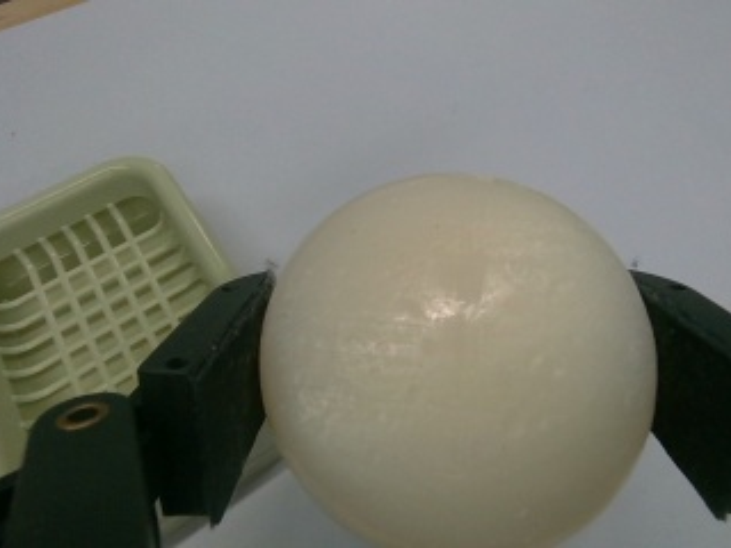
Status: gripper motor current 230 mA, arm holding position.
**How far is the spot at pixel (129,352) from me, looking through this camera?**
It's roughly 0.169 m from the lens.

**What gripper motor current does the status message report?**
The reported gripper motor current is 230 mA.

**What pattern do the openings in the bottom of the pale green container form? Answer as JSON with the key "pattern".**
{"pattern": "grid"}

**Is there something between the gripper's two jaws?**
Yes, a rounded object is between the jaws.

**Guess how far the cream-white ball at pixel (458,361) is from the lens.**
I'd estimate 0.069 m.

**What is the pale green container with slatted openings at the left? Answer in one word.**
Basket

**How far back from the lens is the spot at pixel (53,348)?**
0.172 m from the camera.

